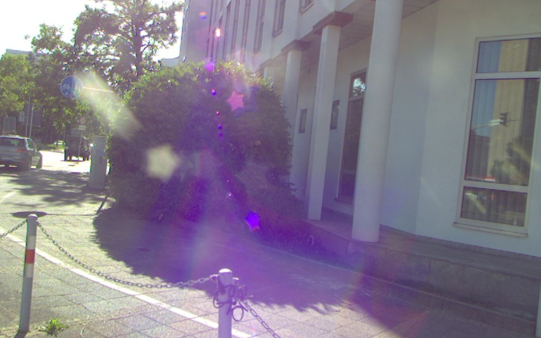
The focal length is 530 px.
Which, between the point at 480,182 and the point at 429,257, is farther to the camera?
the point at 480,182

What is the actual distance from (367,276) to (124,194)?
6419 millimetres

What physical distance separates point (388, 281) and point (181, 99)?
16.1ft

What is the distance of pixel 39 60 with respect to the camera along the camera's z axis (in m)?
28.8

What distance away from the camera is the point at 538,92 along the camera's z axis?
775 cm

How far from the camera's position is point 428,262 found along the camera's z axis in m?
6.78

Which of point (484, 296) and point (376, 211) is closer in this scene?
point (484, 296)

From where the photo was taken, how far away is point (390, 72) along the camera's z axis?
7442mm

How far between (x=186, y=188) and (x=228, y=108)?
5.22ft

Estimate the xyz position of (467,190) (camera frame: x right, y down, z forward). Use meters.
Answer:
(2.91, 0.30, 8.18)

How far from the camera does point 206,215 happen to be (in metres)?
10.1

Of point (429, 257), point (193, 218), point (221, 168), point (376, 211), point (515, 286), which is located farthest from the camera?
point (193, 218)

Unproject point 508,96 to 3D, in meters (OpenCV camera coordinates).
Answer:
(3.40, -1.01, 7.96)

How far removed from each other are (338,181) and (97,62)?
66.0ft

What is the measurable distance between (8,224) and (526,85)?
8.30 m

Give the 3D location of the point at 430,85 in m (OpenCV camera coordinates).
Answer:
(2.49, -1.26, 8.54)

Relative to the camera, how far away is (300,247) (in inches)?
333

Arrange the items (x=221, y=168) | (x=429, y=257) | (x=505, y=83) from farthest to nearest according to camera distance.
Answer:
(x=221, y=168) > (x=505, y=83) > (x=429, y=257)

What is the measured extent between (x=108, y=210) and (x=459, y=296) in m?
7.54

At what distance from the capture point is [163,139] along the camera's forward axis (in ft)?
31.0

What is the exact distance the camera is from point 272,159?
987cm

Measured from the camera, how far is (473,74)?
813 centimetres
